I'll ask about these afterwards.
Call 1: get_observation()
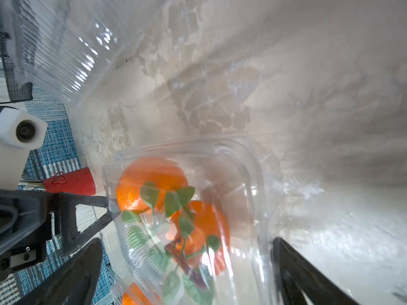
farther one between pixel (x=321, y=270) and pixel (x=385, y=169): pixel (x=321, y=270)
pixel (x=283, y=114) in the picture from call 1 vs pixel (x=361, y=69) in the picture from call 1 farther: pixel (x=283, y=114) in the picture from call 1
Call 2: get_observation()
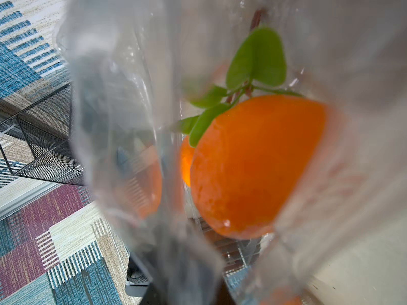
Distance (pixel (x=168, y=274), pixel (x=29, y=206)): 981 mm
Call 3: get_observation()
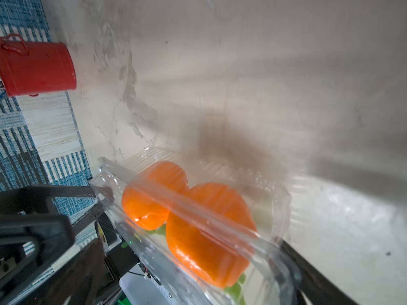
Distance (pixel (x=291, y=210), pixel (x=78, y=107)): 481 mm
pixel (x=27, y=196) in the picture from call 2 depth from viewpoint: 656 mm
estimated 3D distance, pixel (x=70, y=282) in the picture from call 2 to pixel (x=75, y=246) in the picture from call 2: 120 mm
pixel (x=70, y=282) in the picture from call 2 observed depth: 629 mm
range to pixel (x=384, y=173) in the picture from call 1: 105 mm
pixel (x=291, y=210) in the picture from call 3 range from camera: 139 mm
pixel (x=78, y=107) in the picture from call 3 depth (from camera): 396 mm
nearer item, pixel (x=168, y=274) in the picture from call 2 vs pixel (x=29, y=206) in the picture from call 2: pixel (x=168, y=274) in the picture from call 2
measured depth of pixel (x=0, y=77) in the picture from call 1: 466 mm
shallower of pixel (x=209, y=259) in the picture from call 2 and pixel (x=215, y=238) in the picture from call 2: pixel (x=209, y=259) in the picture from call 2
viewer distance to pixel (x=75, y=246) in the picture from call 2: 660 mm
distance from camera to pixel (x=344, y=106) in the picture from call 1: 108 mm
